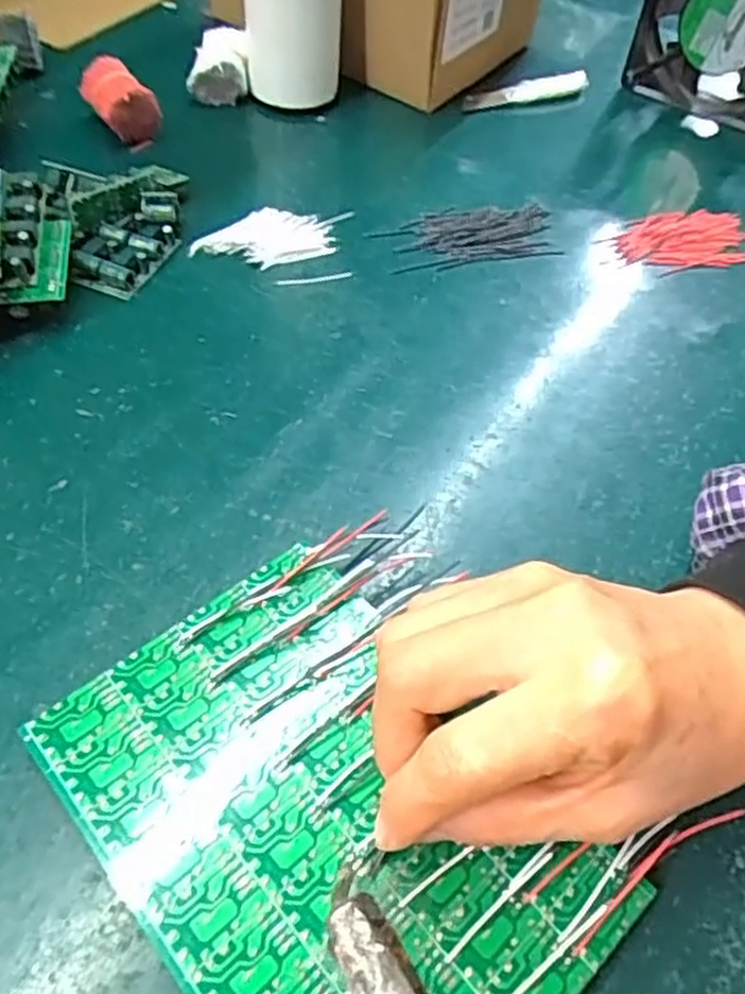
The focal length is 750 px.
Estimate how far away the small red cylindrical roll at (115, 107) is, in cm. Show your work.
Endpoints: (86, 67), (156, 136)
Actual size ≈ 6.4 cm
Size in pixels = sqrt((156 - 86)^2 + (136 - 67)^2) = 98 px
Depth = focal length * actual size / size in pixels = 750 * 6.4 / 98 = 49.0 cm
